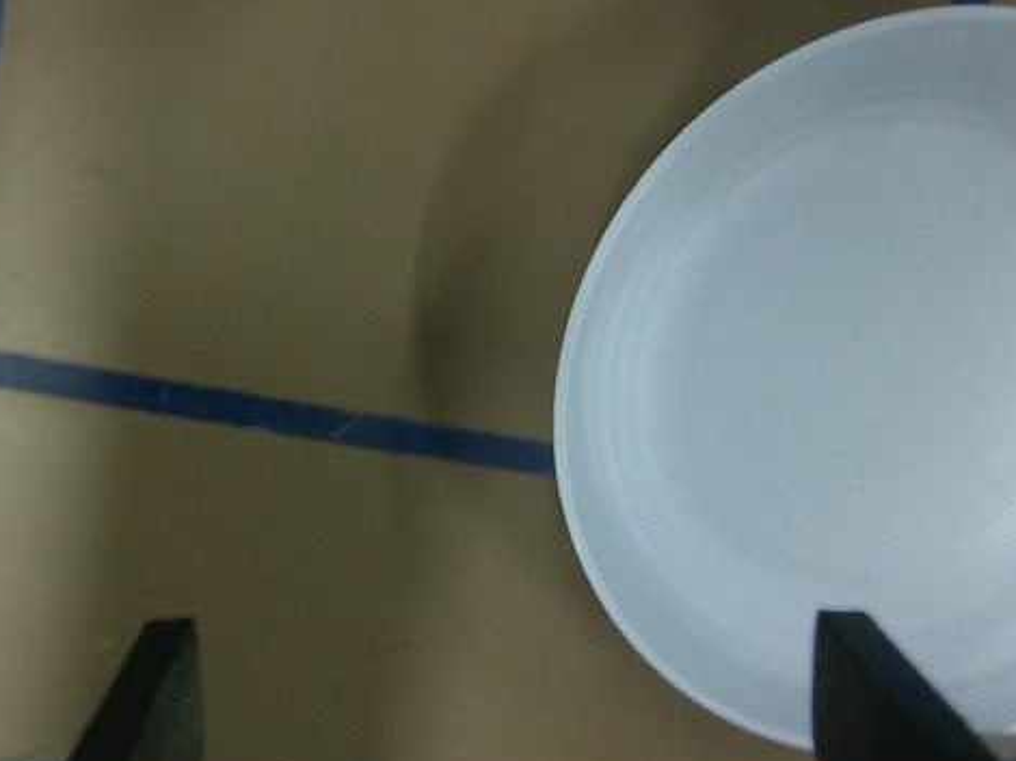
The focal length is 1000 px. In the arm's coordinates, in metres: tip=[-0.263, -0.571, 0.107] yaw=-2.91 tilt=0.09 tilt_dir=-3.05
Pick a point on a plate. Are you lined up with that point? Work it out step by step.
Plate: pixel (831, 392)
Where the gripper would land: (433, 436)
Gap right in the picture ≈ 0.111 m
Gap up in the picture ≈ 0.009 m
Picture right, in the arm's axes = (cos(yaw), sin(yaw)) = (cos(-2.91), sin(-2.91)) = (-0.973, -0.230)
Picture up, in the arm's axes = (-sin(yaw), cos(yaw)) = (0.230, -0.973)
Move = gap right × picture right + gap up × picture up = 0.111 × (-0.973, -0.230) + 0.009 × (0.230, -0.973) = (-0.106, -0.034) m
Target = tip + move = (-0.263, -0.571) + (-0.106, -0.034) = (-0.369, -0.605) m
Length of the move = √((-0.106)² + (-0.034)²) = 0.111 m
Lined up (within 0.02 m)? 0.111 ≥ 0.02, so no
